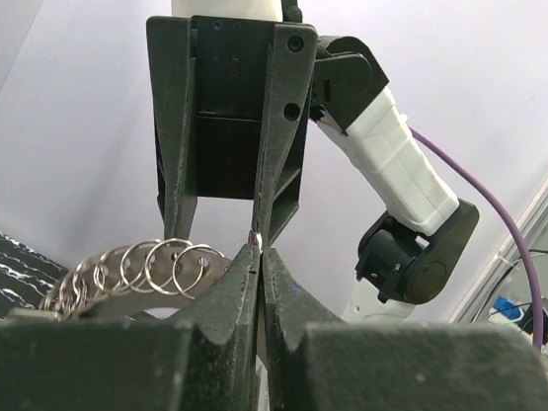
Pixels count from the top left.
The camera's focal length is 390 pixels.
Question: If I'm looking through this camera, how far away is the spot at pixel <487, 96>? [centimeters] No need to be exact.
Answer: 73 centimeters

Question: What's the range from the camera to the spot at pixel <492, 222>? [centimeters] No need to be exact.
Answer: 77 centimeters

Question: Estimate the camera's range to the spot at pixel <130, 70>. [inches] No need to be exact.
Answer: 29 inches

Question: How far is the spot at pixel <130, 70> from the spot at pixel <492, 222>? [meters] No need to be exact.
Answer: 0.77 meters

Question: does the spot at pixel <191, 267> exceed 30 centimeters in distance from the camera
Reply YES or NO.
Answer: NO

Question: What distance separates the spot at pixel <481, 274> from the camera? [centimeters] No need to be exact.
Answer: 79 centimeters

